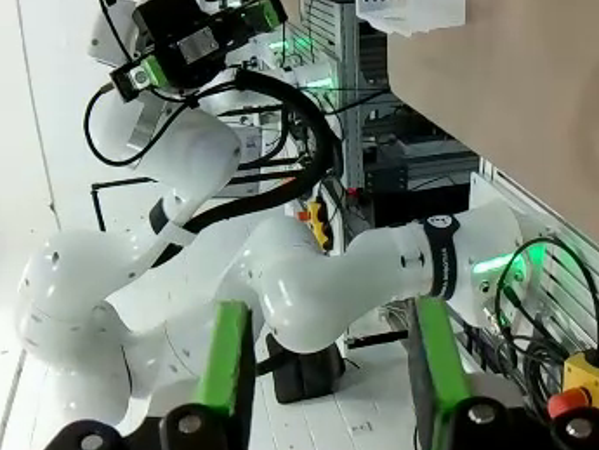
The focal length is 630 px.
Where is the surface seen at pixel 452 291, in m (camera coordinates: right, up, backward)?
(0.219, -0.097, -0.886)

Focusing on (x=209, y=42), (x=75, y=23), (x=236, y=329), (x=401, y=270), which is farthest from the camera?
(x=75, y=23)

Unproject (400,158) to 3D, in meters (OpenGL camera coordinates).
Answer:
(0.352, 0.228, -2.170)

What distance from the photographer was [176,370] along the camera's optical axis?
2.879ft

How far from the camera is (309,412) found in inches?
119.37

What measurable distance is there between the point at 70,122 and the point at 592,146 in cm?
424.1

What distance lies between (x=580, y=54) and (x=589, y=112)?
0.050m

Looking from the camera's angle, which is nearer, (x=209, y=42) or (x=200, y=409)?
(x=200, y=409)

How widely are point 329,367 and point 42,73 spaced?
2765 millimetres

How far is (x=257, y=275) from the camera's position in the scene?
86.0cm

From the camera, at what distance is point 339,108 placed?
6.125ft

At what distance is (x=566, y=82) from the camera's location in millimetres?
515

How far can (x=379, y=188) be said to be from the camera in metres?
2.132

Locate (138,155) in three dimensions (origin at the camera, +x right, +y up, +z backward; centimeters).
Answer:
(-17.0, 7.1, -64.4)

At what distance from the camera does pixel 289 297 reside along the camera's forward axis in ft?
2.627

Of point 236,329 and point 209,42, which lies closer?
point 236,329

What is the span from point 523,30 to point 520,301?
42.3cm

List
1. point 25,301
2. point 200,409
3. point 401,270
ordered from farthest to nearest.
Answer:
point 401,270 → point 25,301 → point 200,409

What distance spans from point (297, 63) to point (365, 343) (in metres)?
1.471

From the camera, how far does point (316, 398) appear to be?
10.198ft

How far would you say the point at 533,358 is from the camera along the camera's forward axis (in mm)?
844

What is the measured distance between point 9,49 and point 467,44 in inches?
157.38
